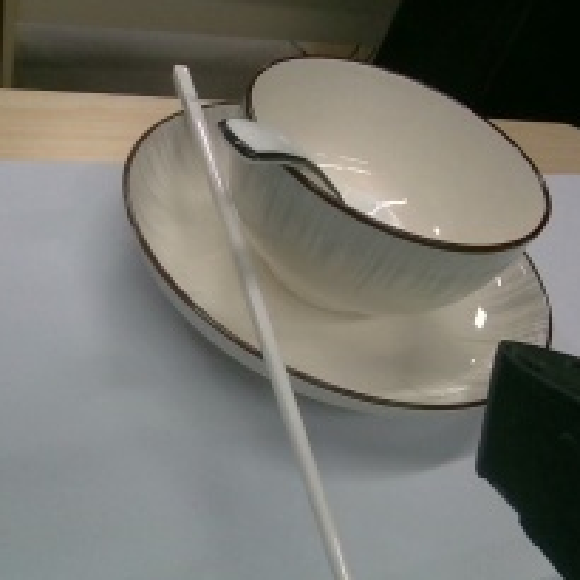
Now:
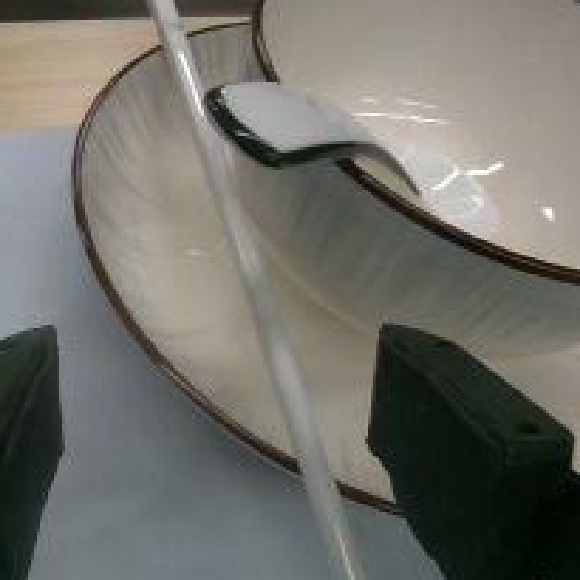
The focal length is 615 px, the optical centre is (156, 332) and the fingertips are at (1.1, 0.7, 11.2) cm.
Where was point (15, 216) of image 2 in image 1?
[74, 218]
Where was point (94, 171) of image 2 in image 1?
[137, 186]
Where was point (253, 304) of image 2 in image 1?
[237, 263]
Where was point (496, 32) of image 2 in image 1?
[400, 113]
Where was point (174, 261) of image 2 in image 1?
[186, 251]
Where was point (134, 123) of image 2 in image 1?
[162, 161]
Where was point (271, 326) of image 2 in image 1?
[248, 274]
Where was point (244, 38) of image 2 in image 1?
[242, 113]
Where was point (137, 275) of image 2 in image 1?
[164, 255]
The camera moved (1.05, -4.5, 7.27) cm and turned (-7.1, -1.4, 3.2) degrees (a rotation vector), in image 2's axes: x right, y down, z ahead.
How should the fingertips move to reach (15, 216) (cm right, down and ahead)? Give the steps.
Same point in image 1: (74, 218)
Lens distortion: small
Without the rotation = (74, 218) rotated by (7.1, 1.4, -3.2) degrees = (78, 142)
Parallax in y = 142 - 216 = -74 px
Pixels from centre = 142 - 332 = -190 px
Depth = (focal length × move down - pixels from centre × move ahead) / parallax = (615 × (-4.5) - (-190) × 7.27) / (-74) = (-2767.5 - (-1381.3)) / (-74) = -1386.2 / (-74) = 18.7 cm
Right of the camera = (x - centre x) × depth / focal length = (15 - 156) × 18.7 / 615 = -4.3 cm
Down from the camera = (y - centre y) × depth / focal length = (216 - 332) × 18.7 / 615 = -3.5 cm
From the fingertips = (right, down, depth) - fingertips = (-4.3, -3.5, 18.7) - (1.1, 0.7, 11.2) = (-5.4, -4.2, 7.5) cm
If I closed now, would that point be between the fingertips? no
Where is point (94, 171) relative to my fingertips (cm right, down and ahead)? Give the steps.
Same point in image 1: (137, 186)
Lens distortion: small
Without the rotation = (137, 186) rotated by (7.1, 1.4, -3.2) degrees = (141, 104)
Parallax in y = 104 - 171 = -67 px
Pixels from centre = 104 - 332 = -228 px
Depth = (focal length × move down - pixels from centre × move ahead) / parallax = (615 × (-4.5) - (-228) × 7.27) / (-67) = (-2767.5 - (-1657.56)) / (-67) = -1109.94 / (-67) = 16.6 cm
Right of the camera = (x - centre x) × depth / focal length = (94 - 156) × 16.6 / 615 = -1.7 cm
Down from the camera = (y - centre y) × depth / focal length = (171 - 332) × 16.6 / 615 = -4.3 cm
From the fingertips = (right, down, depth) - fingertips = (-1.7, -4.3, 16.6) - (1.1, 0.7, 11.2) = (-2.8, -5.0, 5.4) cm
If I closed now, would that point be between the fingertips? no
